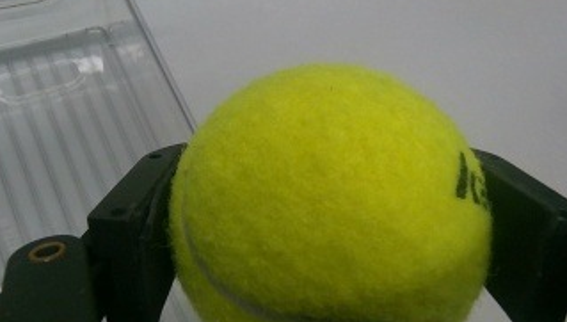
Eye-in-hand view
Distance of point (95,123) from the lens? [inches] About 8.6 inches.
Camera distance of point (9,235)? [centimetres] It's about 18.5 centimetres away.
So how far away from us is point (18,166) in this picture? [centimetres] Roughly 19.9 centimetres from the viewpoint.
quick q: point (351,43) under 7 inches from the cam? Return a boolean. False
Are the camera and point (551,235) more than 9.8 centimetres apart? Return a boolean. False
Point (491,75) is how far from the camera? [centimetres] Approximately 31.6 centimetres.
